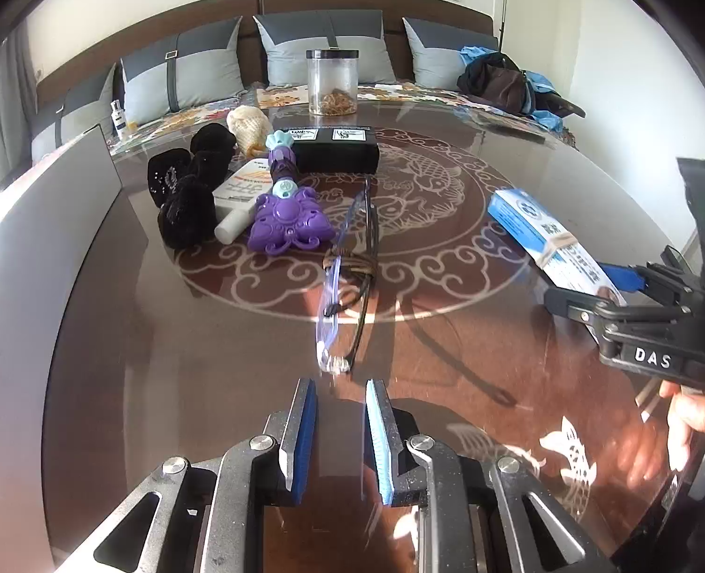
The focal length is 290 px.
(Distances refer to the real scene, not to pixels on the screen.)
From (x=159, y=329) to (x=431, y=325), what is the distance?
0.526 ft

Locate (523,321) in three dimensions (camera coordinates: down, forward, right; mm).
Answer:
(20, 160, 108)

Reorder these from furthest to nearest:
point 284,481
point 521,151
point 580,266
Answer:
point 521,151, point 580,266, point 284,481

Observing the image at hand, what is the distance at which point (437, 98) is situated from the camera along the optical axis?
915 mm

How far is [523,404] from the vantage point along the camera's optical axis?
12.4 centimetres

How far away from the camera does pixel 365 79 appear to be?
1.04 m

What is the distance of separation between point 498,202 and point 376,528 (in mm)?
236

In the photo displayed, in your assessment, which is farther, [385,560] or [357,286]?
[357,286]

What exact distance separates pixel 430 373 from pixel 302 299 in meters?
0.08

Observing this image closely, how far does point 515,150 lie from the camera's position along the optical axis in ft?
1.27

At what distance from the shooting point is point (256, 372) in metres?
0.13

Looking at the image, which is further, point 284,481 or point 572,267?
point 572,267

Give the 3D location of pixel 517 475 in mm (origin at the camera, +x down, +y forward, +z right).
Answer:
(50, 57, 46)

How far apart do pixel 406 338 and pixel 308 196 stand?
120mm

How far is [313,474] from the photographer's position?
10.2cm

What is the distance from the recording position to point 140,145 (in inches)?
16.33

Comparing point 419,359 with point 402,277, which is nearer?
point 419,359

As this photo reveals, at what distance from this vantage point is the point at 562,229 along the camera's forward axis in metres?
0.19

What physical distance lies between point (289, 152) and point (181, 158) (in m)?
0.12

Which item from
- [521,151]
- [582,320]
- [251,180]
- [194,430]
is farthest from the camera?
[521,151]

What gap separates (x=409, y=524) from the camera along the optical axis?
0.09m

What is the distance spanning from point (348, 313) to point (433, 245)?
0.283 ft

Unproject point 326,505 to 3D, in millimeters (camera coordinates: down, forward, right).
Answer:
(89, 93, -9)
